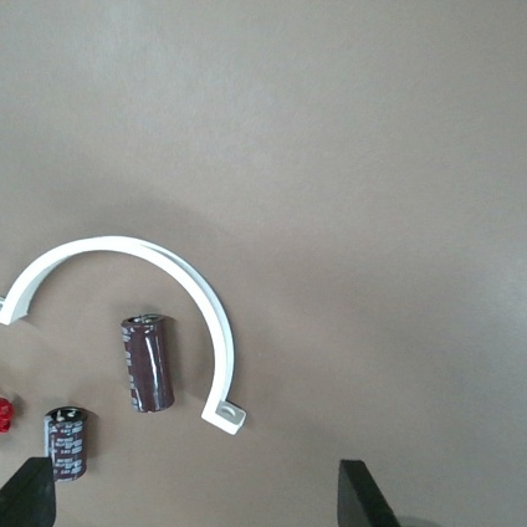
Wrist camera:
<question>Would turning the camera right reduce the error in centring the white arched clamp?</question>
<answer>No.</answer>
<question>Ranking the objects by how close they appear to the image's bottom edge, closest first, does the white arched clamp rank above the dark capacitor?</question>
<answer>No.</answer>
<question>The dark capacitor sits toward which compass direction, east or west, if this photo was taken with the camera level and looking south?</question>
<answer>East.</answer>
